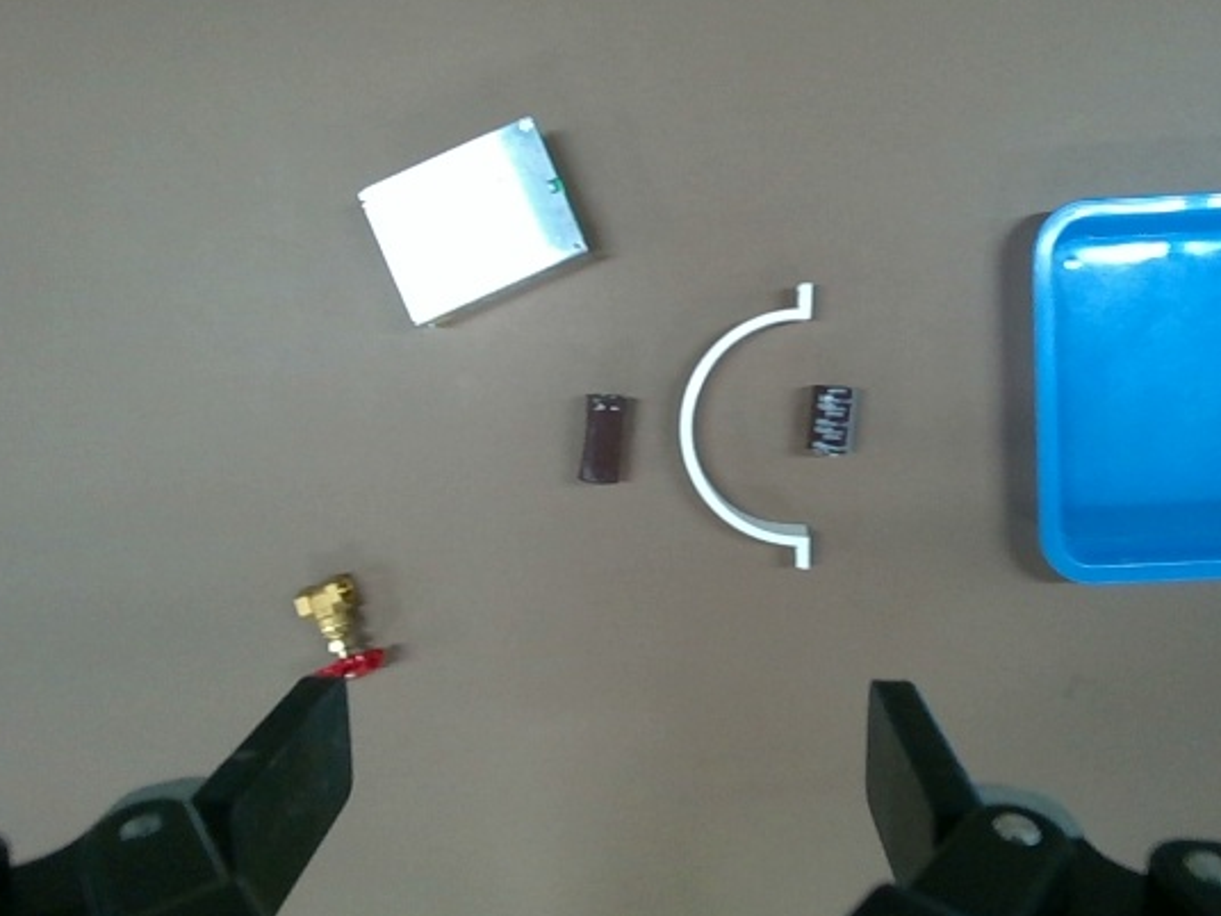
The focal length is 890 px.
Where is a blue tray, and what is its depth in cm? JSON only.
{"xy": [1210, 326], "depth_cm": 62.2}
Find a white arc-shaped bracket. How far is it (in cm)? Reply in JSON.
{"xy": [789, 534], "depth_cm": 62.1}
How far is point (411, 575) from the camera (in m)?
0.658
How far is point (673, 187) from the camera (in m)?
0.632
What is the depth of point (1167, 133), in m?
0.616
